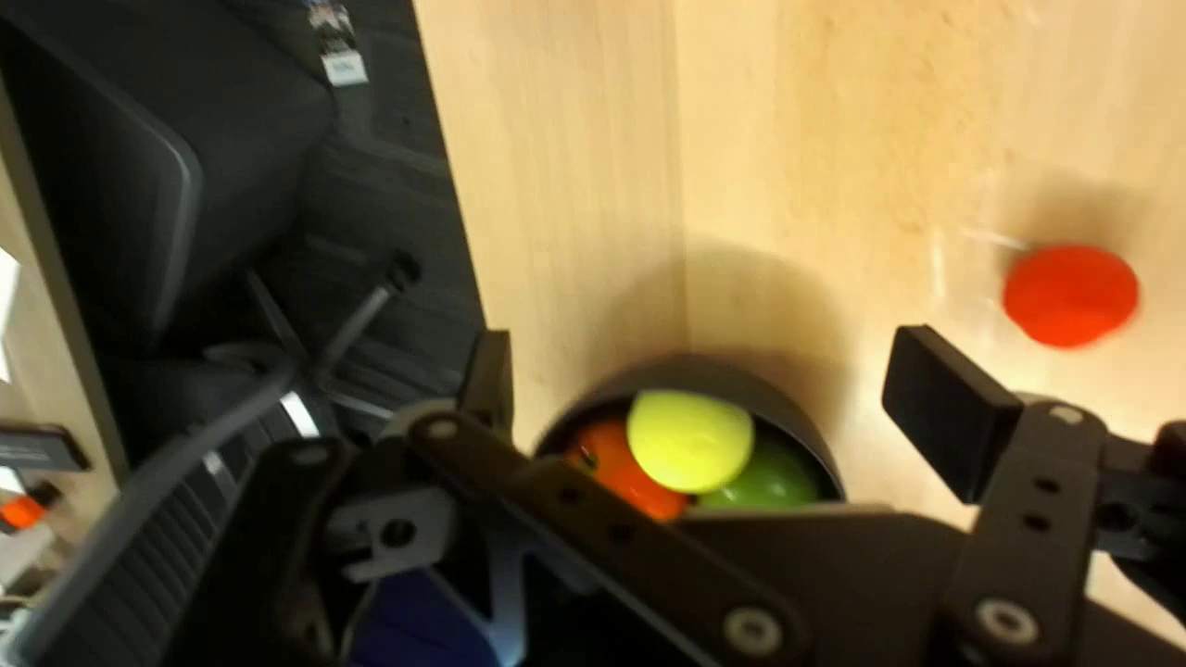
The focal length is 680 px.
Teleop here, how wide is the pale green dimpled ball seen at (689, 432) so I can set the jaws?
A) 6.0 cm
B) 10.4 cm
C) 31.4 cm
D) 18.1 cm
A
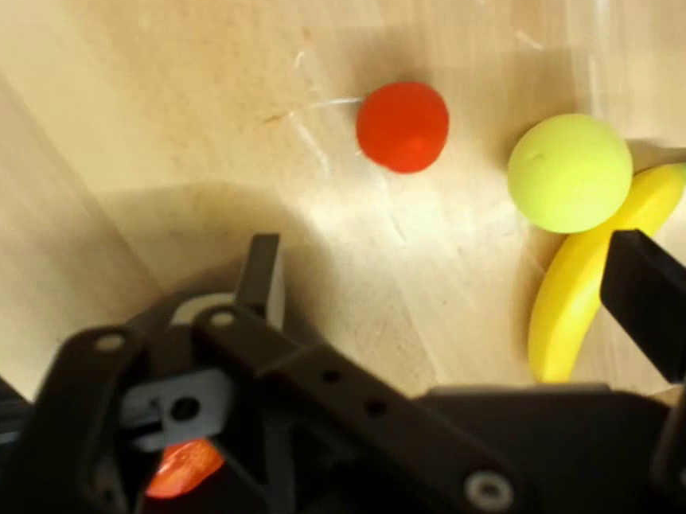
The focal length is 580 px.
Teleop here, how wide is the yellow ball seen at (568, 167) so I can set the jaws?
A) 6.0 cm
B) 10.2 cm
A
